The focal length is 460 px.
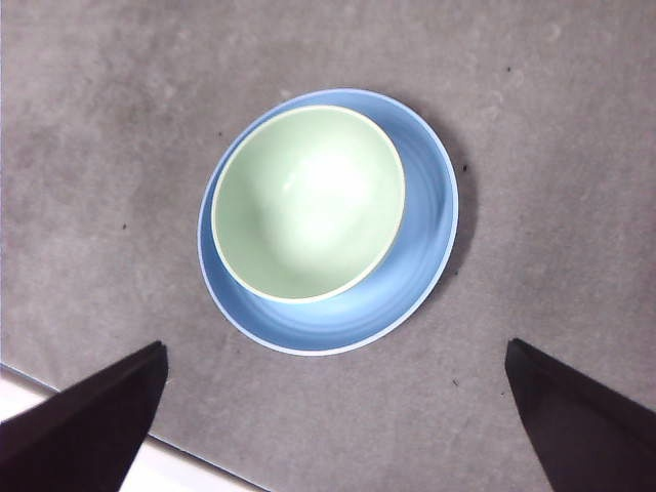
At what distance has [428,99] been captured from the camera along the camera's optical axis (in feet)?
1.170

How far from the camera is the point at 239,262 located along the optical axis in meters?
0.319

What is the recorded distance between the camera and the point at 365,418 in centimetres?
31.3

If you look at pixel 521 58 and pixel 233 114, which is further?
pixel 233 114

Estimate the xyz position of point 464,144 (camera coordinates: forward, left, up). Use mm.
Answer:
(339, -94, 74)

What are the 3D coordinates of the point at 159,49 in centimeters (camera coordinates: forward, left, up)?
(46.3, 17.6, 19.4)

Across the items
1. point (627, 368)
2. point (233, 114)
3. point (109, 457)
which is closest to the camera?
point (109, 457)

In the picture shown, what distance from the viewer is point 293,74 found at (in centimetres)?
40.3

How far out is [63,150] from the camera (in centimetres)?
47.1

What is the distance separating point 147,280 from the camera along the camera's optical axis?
1.304 feet

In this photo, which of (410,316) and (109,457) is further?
(410,316)

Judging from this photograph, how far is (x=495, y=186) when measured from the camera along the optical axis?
324mm

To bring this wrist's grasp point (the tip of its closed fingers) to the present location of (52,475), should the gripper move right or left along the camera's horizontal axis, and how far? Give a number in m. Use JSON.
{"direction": "left", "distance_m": 0.051}

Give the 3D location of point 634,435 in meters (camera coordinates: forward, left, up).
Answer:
(0.076, -0.049, -0.032)

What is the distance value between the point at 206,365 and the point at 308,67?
0.262 metres

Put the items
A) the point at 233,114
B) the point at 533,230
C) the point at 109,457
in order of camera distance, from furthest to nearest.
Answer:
the point at 233,114 > the point at 533,230 > the point at 109,457

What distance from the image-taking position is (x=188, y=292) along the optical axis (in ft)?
1.253

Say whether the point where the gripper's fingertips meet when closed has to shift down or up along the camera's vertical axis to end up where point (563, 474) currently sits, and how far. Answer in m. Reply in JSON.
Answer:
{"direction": "down", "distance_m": 0.018}

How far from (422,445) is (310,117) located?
233mm

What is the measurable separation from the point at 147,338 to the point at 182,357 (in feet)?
0.128

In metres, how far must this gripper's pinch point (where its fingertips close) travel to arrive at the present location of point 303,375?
0.223

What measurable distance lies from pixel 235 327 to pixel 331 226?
0.110 m

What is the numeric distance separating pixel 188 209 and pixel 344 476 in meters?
0.247

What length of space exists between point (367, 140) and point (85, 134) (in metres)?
0.312

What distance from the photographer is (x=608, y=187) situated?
0.299 meters

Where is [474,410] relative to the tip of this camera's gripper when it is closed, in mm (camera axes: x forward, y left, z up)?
(169, -86, -75)

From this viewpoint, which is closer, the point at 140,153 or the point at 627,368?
the point at 627,368
